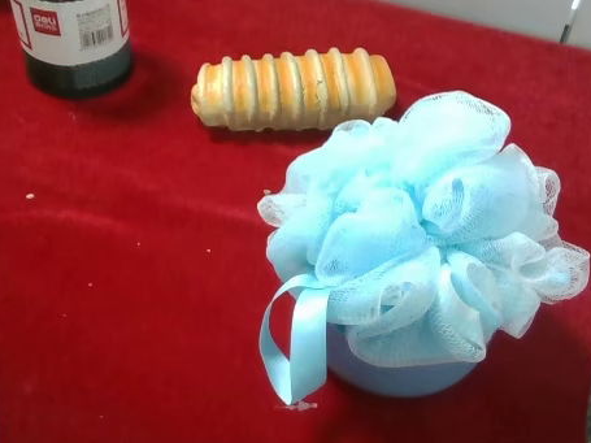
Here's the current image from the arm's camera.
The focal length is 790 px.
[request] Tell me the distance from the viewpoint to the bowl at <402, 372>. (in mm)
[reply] Measured from the camera, the bowl at <402, 372> is 383 mm away.
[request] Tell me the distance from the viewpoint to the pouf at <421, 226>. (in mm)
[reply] Measured from the camera, the pouf at <421, 226> is 377 mm away.
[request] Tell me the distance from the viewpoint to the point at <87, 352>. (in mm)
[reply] Measured from the camera, the point at <87, 352> is 433 mm away.
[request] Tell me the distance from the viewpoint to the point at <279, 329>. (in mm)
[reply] Measured from the camera, the point at <279, 329> is 446 mm away.
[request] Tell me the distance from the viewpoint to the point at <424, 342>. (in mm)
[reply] Measured from the camera, the point at <424, 342> is 367 mm away.
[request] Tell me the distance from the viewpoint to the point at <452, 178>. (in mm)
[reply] Measured from the camera, the point at <452, 178> is 368 mm away.
